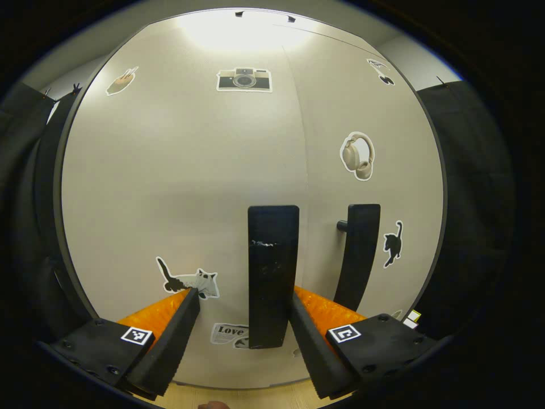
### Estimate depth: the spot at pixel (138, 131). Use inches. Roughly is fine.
4 inches

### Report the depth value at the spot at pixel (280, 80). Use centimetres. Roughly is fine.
13 centimetres

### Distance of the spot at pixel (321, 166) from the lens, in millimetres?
144 millimetres

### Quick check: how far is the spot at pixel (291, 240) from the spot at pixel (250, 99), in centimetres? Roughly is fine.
13 centimetres

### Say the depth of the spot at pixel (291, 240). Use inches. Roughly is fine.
4 inches

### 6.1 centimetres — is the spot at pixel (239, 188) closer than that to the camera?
no

